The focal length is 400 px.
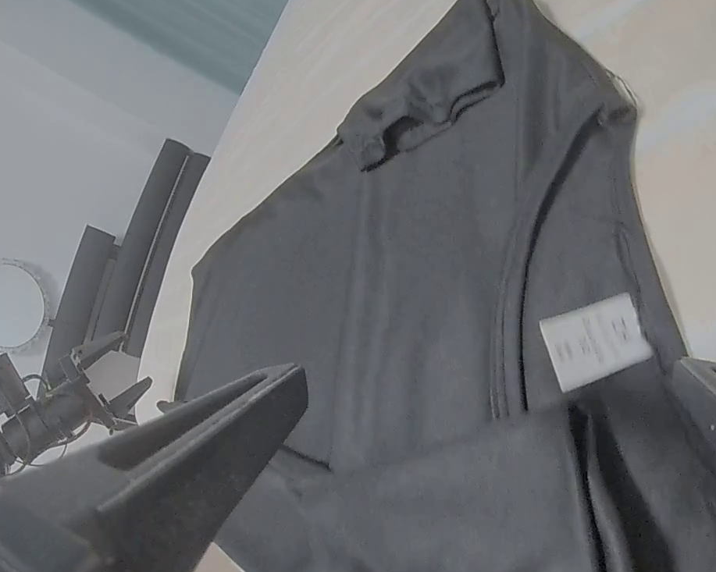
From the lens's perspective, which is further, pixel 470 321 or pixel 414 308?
pixel 414 308

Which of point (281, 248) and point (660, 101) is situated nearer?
point (660, 101)

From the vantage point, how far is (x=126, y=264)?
85.11 inches

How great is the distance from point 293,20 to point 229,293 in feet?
2.515

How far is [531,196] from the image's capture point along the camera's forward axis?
0.148m

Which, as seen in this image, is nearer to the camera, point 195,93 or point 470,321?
point 470,321

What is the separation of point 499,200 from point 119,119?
265.0cm

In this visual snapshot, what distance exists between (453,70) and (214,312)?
1.316 ft

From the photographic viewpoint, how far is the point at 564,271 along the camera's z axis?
0.135 m

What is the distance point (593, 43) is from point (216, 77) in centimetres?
269.9

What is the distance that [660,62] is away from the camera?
112 mm

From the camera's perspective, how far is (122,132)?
2229 millimetres

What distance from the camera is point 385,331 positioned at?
0.217 m

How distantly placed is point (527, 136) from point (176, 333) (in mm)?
685

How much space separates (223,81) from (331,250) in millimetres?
2566

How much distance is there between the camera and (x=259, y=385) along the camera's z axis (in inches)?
3.78

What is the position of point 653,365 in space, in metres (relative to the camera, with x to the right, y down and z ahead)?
(0.085, 0.029, 0.102)

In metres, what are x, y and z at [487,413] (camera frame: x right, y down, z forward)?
(0.046, 0.050, 0.151)

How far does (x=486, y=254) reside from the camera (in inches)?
6.64

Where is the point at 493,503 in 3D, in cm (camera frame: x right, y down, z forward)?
(4.3, 7.9, 13.6)

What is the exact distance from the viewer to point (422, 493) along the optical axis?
0.165m

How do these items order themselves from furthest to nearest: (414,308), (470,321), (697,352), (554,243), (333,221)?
(333,221) → (414,308) → (470,321) → (554,243) → (697,352)

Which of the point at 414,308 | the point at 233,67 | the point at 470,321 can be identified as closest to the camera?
the point at 470,321
